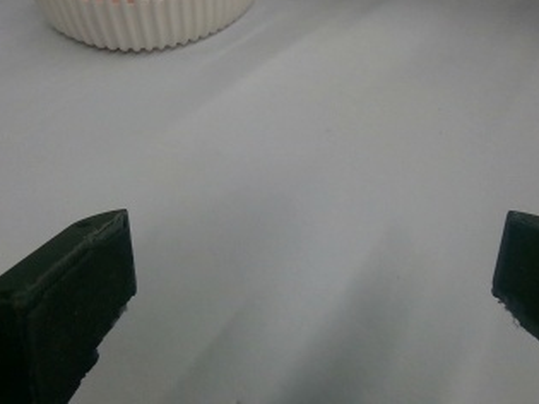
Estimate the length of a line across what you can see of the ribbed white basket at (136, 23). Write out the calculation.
Real size ≈ 11.1 cm
Edges: (48, 22), (231, 22)
Apparent size = 231 - 48 = 183 px
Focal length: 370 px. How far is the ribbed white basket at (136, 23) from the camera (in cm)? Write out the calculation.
Depth = focal length · real size / apparent size = 370 · 11.1 / 183 = 22.4 cm
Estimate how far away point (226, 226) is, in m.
0.156
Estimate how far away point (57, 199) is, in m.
0.158
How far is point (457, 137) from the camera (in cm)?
20.2
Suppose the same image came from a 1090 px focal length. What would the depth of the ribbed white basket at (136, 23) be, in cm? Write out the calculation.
Depth = focal length · real size / apparent size = 1090 · 11.1 / 183 = 66.1 cm
